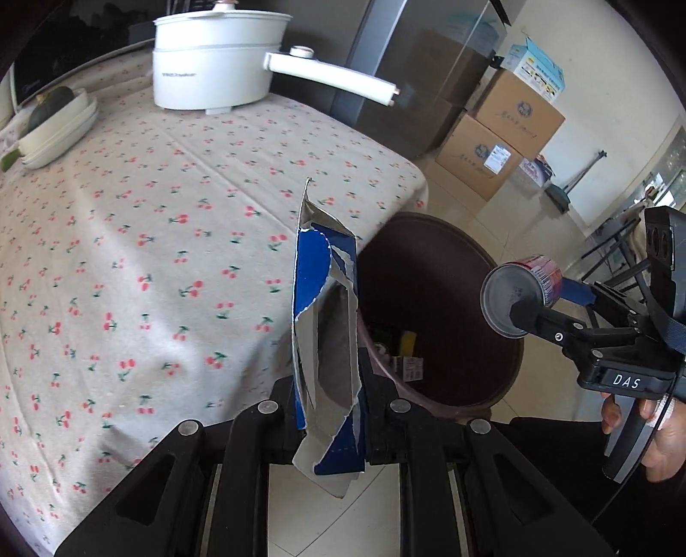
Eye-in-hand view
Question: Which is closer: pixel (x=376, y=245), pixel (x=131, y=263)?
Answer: pixel (x=131, y=263)

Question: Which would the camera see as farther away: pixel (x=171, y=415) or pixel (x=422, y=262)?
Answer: pixel (x=422, y=262)

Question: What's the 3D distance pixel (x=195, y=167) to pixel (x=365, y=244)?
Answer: ~20.1 centimetres

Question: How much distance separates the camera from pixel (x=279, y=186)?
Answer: ~24.6 centimetres

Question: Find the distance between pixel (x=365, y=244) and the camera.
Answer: ~23.7 centimetres

